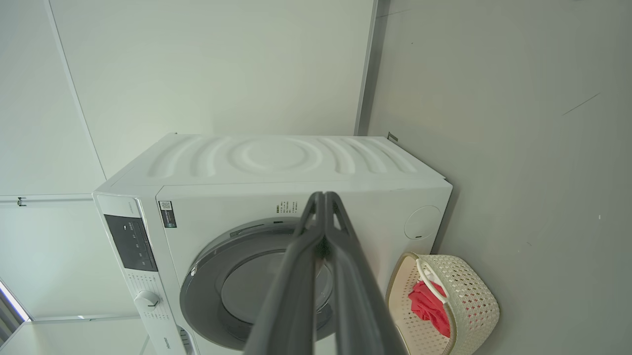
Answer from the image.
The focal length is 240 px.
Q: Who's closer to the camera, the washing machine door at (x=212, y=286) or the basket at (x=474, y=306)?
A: basket
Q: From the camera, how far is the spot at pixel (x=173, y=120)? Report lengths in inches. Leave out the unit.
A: 34.7
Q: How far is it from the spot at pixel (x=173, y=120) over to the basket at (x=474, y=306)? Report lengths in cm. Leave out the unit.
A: 104.5
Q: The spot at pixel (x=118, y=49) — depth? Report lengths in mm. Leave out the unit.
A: 750
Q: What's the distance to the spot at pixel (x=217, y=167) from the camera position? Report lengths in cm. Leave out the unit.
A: 57.9
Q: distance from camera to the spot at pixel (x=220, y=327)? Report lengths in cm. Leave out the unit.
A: 60.3
